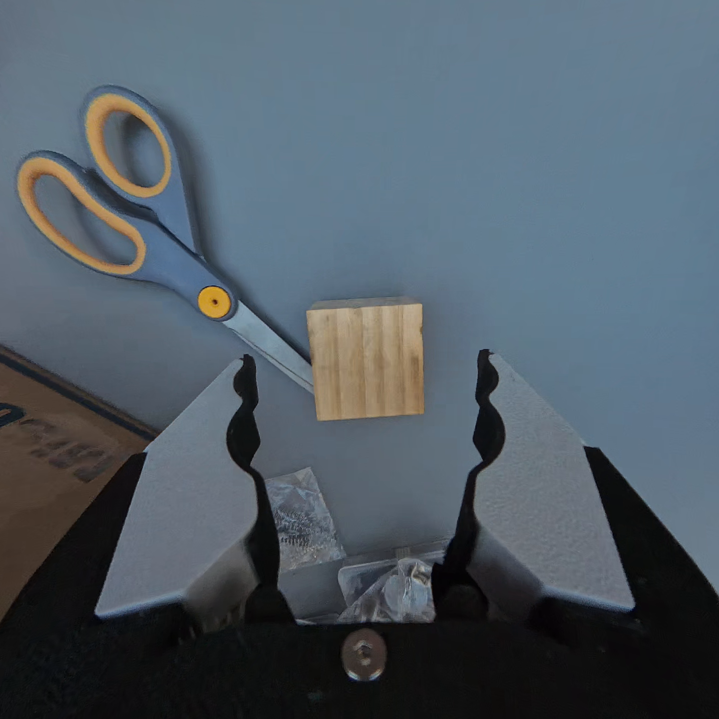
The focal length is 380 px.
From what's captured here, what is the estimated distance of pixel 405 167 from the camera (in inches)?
7.91

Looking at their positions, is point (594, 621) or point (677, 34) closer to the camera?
point (594, 621)

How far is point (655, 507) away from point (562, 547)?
0.228 metres

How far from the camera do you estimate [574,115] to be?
18.9 centimetres

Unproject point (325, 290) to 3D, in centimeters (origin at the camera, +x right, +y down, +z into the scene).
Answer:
(-1.9, -3.7, 21.7)

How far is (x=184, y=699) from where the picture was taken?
44mm

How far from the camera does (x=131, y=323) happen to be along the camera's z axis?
0.759 feet

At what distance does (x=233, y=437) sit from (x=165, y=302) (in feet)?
0.538

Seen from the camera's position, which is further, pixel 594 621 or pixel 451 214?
pixel 451 214

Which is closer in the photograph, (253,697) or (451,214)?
(253,697)

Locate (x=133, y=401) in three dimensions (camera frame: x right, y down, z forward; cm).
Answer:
(-14.1, 2.8, 24.2)

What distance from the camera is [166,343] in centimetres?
23.2

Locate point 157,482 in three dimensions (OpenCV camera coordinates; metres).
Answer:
(-0.042, 0.026, 0.080)

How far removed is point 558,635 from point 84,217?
271 mm

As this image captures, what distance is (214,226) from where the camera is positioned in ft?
0.706

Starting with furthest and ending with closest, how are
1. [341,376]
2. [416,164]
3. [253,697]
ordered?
[416,164] → [341,376] → [253,697]

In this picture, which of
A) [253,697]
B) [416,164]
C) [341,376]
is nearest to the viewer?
[253,697]

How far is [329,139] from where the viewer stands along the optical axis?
0.661 ft

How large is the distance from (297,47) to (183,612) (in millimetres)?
231

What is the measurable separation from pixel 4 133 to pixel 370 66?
19.3cm

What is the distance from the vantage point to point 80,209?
219 millimetres

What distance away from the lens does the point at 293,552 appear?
25.4 cm

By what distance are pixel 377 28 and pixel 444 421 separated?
199 millimetres
